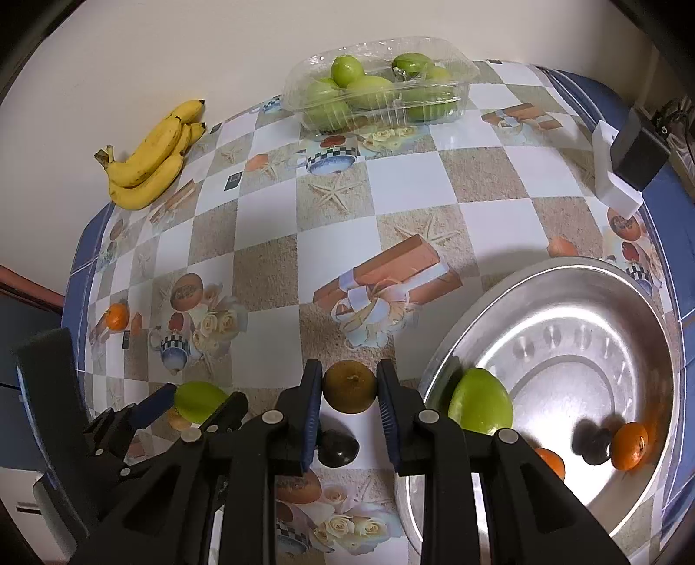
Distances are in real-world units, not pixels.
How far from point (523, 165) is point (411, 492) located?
0.270 meters

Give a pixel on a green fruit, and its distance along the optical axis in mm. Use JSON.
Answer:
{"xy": [480, 401], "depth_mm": 124}

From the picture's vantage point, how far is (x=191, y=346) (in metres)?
0.221

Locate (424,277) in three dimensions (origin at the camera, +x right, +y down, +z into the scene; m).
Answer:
(0.054, -0.015, 0.180)

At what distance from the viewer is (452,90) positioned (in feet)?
0.555

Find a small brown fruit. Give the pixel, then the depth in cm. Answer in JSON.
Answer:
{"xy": [349, 386], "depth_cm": 11.3}

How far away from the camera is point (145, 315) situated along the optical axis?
0.254m

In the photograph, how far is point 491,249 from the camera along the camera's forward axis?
0.171 metres

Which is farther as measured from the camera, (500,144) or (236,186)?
(236,186)

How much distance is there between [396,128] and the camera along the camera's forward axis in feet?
0.728

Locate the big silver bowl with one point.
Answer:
[608,278]

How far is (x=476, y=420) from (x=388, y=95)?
254mm

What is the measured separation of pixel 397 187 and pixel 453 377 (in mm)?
151

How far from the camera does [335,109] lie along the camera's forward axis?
0.683ft

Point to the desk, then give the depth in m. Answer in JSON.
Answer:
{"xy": [269, 217], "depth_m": 0.230}

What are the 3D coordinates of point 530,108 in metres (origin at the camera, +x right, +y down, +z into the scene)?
(0.210, -0.217, 0.190)

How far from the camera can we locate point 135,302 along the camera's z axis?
0.876 ft

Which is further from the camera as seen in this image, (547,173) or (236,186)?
(236,186)

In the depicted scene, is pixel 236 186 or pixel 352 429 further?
pixel 236 186

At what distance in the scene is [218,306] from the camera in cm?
22.3

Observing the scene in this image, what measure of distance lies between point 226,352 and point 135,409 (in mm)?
97
